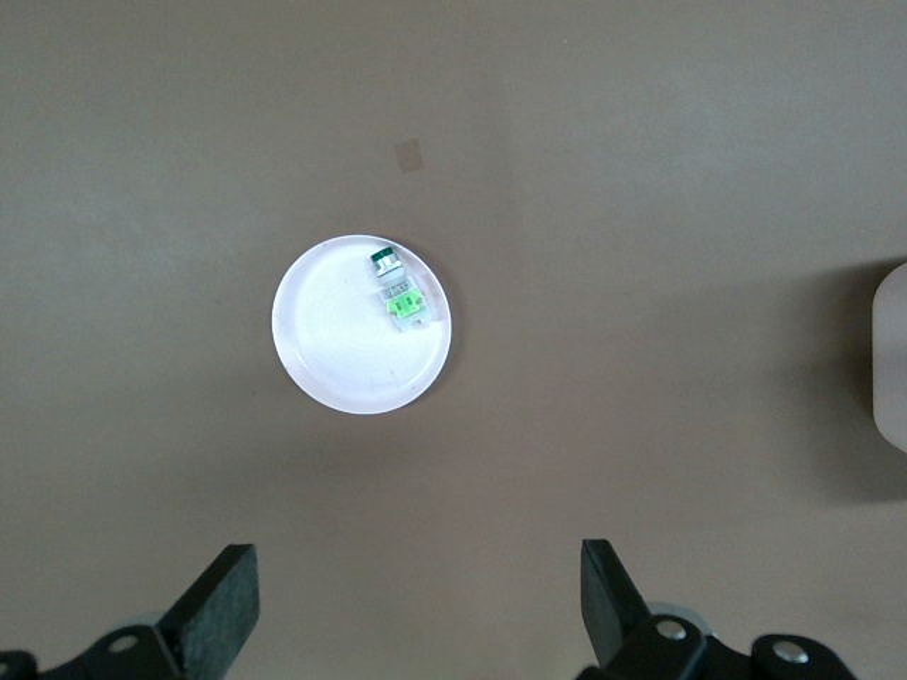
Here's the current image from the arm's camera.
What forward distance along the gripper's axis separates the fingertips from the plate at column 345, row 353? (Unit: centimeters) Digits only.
41.9

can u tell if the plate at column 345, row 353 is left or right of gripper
left

